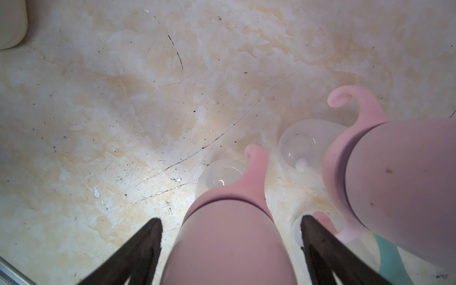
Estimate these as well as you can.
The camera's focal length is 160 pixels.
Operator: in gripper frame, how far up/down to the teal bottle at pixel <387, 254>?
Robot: 1.9 inches down
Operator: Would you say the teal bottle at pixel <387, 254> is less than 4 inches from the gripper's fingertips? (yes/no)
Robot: no
